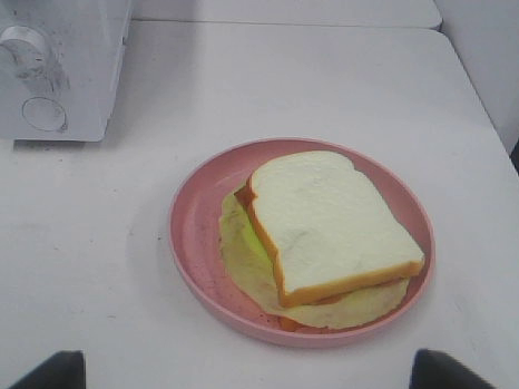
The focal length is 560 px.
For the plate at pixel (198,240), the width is 20.3 cm.
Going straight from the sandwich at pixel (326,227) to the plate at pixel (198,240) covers 10.8 cm.
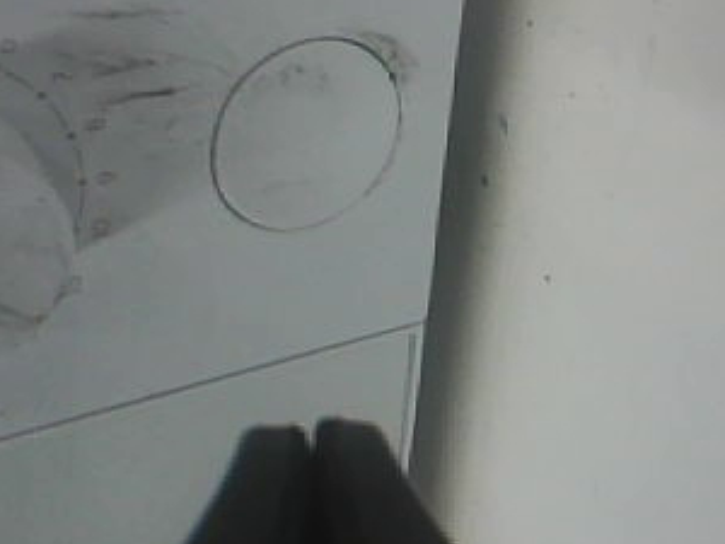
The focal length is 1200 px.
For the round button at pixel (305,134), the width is 3.5 cm.
